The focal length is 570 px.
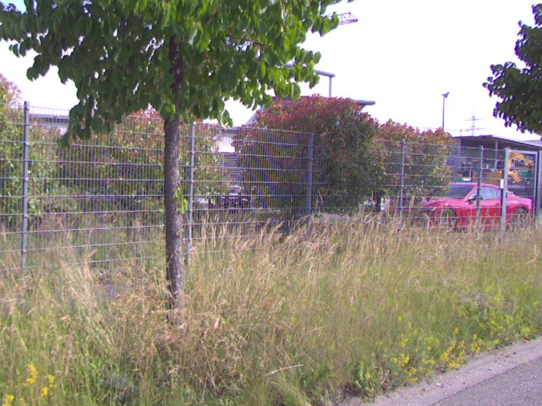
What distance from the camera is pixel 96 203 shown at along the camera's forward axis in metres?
7.90

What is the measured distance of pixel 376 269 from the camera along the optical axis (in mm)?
6945

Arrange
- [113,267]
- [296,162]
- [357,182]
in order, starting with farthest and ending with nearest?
[357,182]
[296,162]
[113,267]

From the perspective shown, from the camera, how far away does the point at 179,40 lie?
3756 mm

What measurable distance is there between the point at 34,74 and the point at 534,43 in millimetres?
8527

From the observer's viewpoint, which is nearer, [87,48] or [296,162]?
[87,48]

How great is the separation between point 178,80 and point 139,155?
12.4 feet

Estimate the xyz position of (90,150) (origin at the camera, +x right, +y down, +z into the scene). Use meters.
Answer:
(-2.69, -0.75, 8.19)

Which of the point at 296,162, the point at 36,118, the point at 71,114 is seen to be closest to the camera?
the point at 71,114

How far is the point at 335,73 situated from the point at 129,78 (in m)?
34.6

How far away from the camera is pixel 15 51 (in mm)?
3802

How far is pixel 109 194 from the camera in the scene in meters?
6.96

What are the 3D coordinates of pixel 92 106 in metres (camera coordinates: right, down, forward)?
(-1.18, -0.62, 3.63)

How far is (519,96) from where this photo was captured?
998cm

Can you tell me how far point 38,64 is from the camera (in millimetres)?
3925

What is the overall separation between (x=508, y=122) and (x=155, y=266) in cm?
668

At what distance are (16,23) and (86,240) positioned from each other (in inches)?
181

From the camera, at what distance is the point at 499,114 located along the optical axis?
35.3ft

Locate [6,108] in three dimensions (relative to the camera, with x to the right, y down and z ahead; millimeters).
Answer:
(-2964, -1019, 5953)

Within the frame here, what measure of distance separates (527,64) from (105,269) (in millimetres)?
7370

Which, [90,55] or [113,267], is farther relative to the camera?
[113,267]

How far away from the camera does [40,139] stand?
22.0 feet

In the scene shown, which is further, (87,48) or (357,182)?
(357,182)
